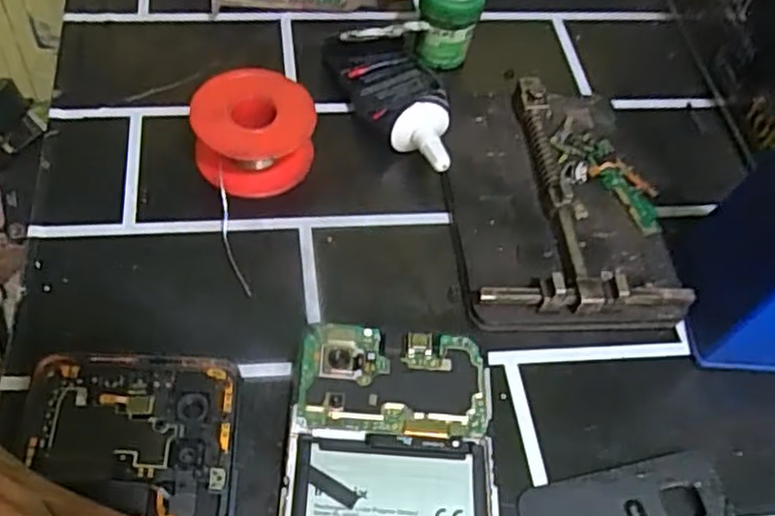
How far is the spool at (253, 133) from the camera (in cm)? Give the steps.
Opposite edges: (253, 67), (253, 198)
Physical size ≈ 5.8 cm
Apparent size = 198 - 67 = 131 px
Focal length ≈ 720 px
Depth = focal length · physical size / apparent size = 720 · 5.8 / 131 = 31.9 cm
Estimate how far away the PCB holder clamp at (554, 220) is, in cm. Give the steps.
Opposite edges: (533, 77), (533, 333)
Physical size ≈ 11.3 cm
Apparent size = 333 - 77 = 256 px
Depth = focal length · physical size / apparent size = 720 · 11.3 / 256 = 31.8 cm
